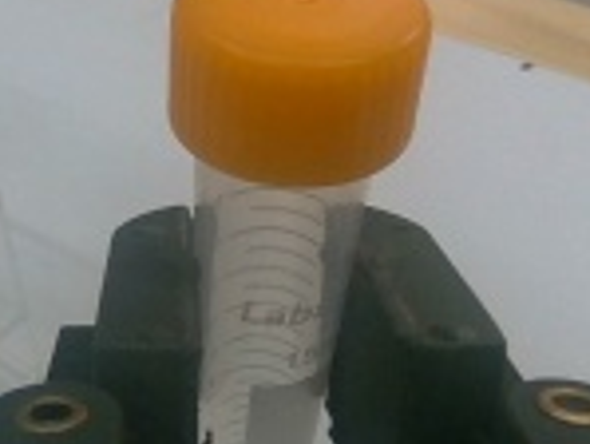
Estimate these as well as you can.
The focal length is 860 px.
Tell me how far into the scene the spot at pixel [492, 263] sits, measured from the camera.
Answer: 27.8 cm
Could you work out the distance between the orange cap near [298, 65] and the spot at pixel [500, 93]?
Answer: 30.1 cm
Do you think the spot at pixel [156, 255] or the orange cap near [298, 65] is closer to the camera?
Answer: the orange cap near [298, 65]
Between the spot at pixel [492, 263] and the spot at pixel [354, 5], how far is it?
Answer: 22.3 cm
I need to know if the spot at pixel [500, 93] is closer than 80 cm to the camera.
Answer: yes
